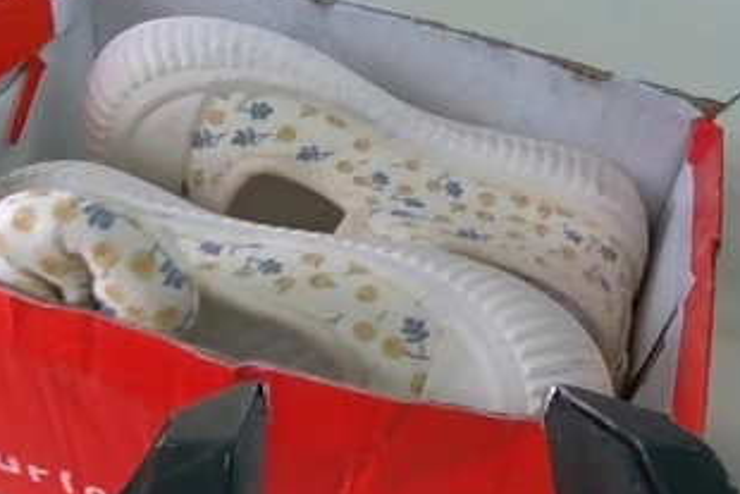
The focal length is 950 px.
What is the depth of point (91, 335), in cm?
17.1
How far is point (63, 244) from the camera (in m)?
0.182
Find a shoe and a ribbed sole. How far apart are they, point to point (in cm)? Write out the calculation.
Shoe: at (230, 115), depth ≈ 25.4 cm
Ribbed sole: at (168, 58), depth ≈ 25.9 cm
Gap in the image plane ≈ 2.5 cm
Depth gap = 25.9 - 25.4 = 0.5 cm
Distance = √(gap in the image plane² + depth gap²) = √(2.5² + 0.5²) = 2.5 cm
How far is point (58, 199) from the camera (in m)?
0.186
